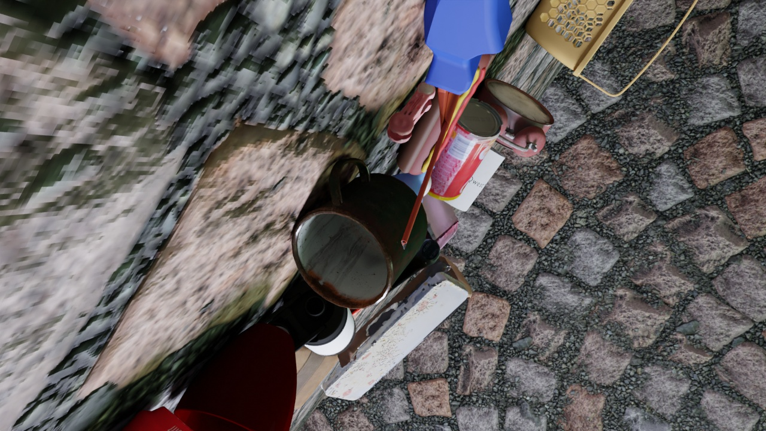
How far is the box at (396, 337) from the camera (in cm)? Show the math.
Edge pixels: (325, 394), (458, 269)
Physical size ≈ 23.9 cm
Size in the image = √((458 − 325)² + (394 − 269)²) = 183 px
Focal length ≈ 550 px
Depth = focal length × physical size / size in the image = 550 × 23.9 / 183 = 71.8 cm
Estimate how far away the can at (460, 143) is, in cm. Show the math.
Edge pixels: (490, 105), (438, 199)
Physical size ≈ 13.5 cm
Size in the image = √((490 − 438)² + (199 − 105)²) = 107 px
Depth = focal length × physical size / size in the image = 550 × 13.5 / 107 = 69.4 cm
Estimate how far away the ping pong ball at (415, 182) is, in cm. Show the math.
Edge pixels: (394, 175), (430, 187)
Physical size ≈ 4.4 cm
Size in the image = √((430 − 394)² + (187 − 175)²) = 38 px
Depth = focal length × physical size / size in the image = 550 × 4.4 / 38 = 63.7 cm
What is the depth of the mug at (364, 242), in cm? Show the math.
Edge pixels: (303, 278), (412, 190)
Physical size ≈ 11.0 cm
Size in the image = √((412 − 303)² + (278 − 190)²) = 140 px
Depth = focal length × physical size / size in the image = 550 × 11.0 / 140 = 43.2 cm
